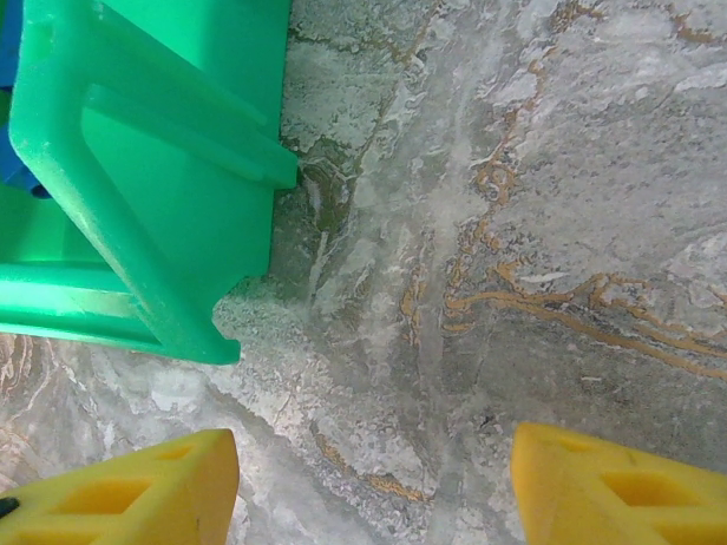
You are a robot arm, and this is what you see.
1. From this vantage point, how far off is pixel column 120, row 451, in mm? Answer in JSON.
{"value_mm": 167}
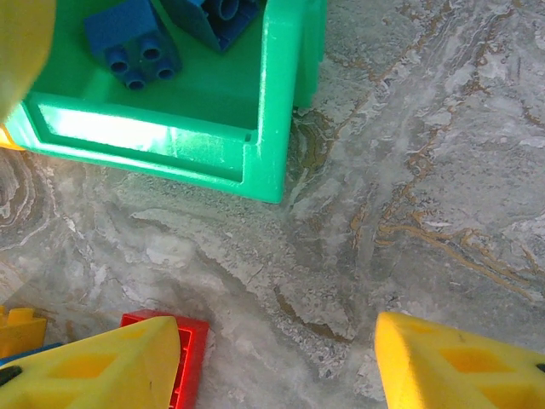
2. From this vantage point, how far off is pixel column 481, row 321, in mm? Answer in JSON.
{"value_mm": 137}
